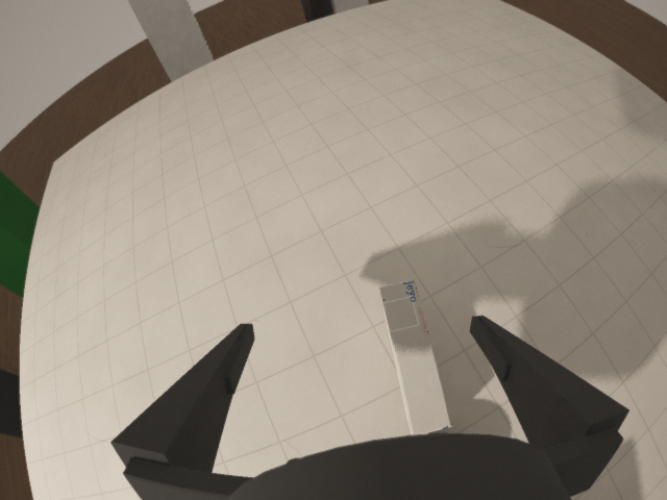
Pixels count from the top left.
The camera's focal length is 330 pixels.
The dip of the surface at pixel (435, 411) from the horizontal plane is 0 deg.
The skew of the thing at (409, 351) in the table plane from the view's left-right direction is 81 deg.
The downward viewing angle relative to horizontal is 58 deg.
